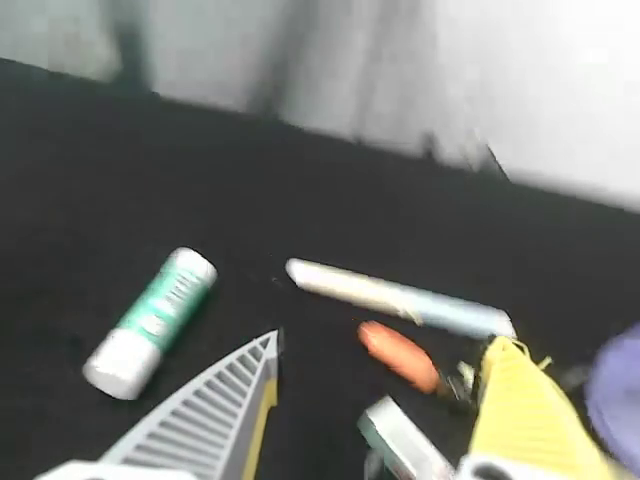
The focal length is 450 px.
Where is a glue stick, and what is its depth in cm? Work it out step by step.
Location: (150, 320)
Edge pixels: (103, 391), (199, 254)
Size in the image = √((199 - 103)² + (391 - 254)²) = 167 px
Real size ≈ 8.8 cm
Depth = focal length × real size / size in the image = 450 × 8.8 / 167 = 23.7 cm
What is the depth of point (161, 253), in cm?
27.8
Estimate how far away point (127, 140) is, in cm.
35.2
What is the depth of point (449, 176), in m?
0.42
